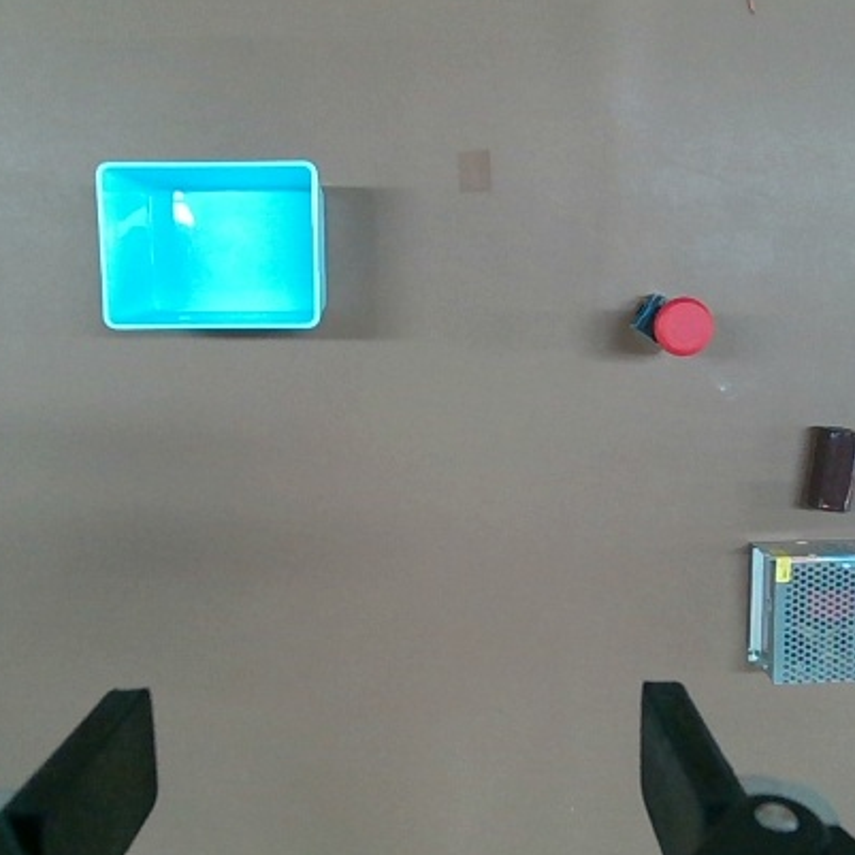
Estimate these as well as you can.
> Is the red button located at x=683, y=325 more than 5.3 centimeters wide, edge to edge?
No
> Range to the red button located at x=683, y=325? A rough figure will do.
54 centimeters
